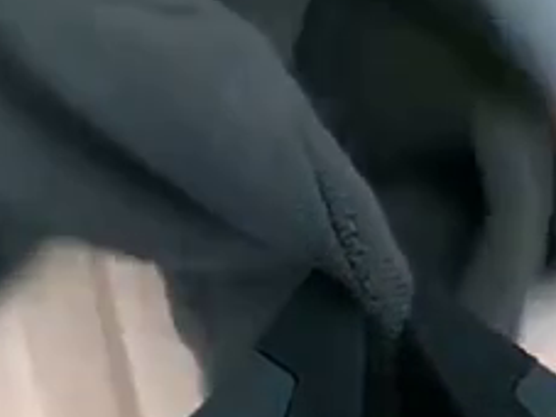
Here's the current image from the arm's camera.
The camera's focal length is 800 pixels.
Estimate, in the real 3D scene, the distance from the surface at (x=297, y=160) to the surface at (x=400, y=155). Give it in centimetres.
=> 25.4 centimetres or so.
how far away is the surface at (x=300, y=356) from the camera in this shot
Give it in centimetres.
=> I'd say 7.5 centimetres.
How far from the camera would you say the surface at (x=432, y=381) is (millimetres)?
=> It's about 75 millimetres away.
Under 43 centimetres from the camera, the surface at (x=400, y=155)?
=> yes
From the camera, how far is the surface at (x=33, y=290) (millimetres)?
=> Estimated at 375 millimetres.
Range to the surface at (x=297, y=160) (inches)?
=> The camera is 3.8 inches from the surface at (x=297, y=160).
